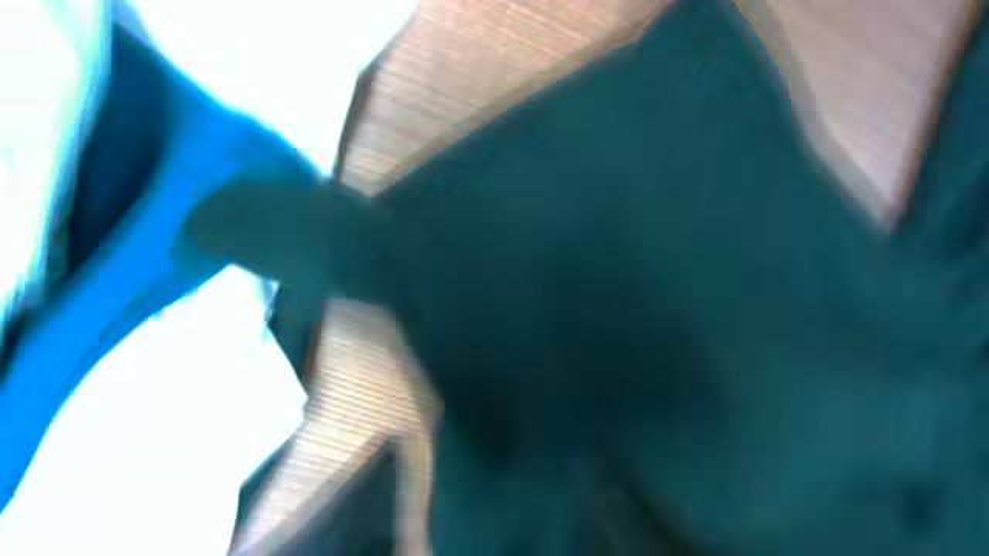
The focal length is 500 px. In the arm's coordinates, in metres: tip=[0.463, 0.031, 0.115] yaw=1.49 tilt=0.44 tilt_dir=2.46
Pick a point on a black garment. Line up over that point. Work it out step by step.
Black garment: at (649, 340)
Spot straight below the gripper: (419, 331)
Error right in the image ≈ 0.109 m
Error up in the image ≈ -0.009 m
Image right, in the arm's axes = (cos(yaw), sin(yaw)) = (cos(1.49), sin(1.49)) = (0.081, 0.997)
Image up, in the arm's axes = (-sin(yaw), cos(yaw)) = (-0.997, 0.081)
Move = error right * image right + error up * image up = 0.109 * (0.081, 0.997) + (-0.009) * (-0.997, 0.081) = (0.018, 0.108) m
Goal = tip + move = (0.463, 0.031) + (0.018, 0.108) = (0.481, 0.139) m
Distance to move = sqrt(0.018^2 + 0.108^2) = 0.109 m
Lined up to begin with (within 0.02 m)? 0.109 >= 0.02, so no
